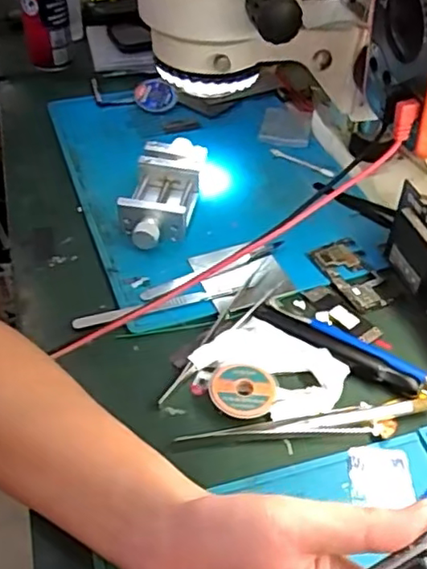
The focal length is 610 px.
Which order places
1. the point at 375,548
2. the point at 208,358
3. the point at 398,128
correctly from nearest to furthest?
the point at 375,548 → the point at 398,128 → the point at 208,358

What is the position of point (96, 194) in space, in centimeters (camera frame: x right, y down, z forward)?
(-10.6, -8.2, 55.8)

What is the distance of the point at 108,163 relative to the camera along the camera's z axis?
596mm

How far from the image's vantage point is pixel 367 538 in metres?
0.249

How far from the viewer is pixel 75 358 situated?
42.6cm

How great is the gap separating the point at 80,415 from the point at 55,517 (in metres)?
0.053

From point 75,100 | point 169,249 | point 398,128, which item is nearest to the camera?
point 398,128

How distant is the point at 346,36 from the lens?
1.556ft

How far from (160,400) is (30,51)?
52.5 cm

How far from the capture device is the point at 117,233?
0.525 meters

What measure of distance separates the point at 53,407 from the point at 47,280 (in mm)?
170

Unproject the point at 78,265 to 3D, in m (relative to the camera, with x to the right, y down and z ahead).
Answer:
(-0.109, -0.016, 0.499)

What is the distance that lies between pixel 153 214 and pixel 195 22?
0.152 m

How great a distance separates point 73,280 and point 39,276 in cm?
2.9

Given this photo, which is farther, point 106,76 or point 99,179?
point 106,76

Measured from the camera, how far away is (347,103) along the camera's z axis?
51.9 centimetres

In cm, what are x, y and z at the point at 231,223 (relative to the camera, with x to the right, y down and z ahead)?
(1.6, -5.4, 54.4)

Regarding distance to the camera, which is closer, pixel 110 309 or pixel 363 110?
pixel 110 309

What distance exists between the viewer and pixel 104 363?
1.407 ft

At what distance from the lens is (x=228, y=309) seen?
1.517 ft

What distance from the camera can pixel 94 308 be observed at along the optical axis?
0.461 meters

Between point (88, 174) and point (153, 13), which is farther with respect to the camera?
point (88, 174)

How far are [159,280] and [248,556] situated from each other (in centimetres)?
26.4
